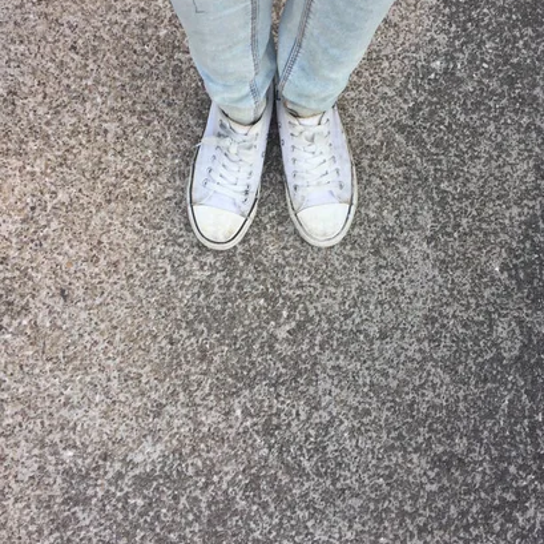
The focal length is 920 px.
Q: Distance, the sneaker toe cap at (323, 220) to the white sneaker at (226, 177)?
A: 138 mm
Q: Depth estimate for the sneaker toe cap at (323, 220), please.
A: 1198 mm
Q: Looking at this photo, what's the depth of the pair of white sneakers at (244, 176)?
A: 1200 mm
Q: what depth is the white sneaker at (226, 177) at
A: 1197 mm
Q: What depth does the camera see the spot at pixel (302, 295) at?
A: 1202 mm
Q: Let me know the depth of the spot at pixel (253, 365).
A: 1181 mm
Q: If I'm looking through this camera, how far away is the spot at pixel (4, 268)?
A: 1189 mm
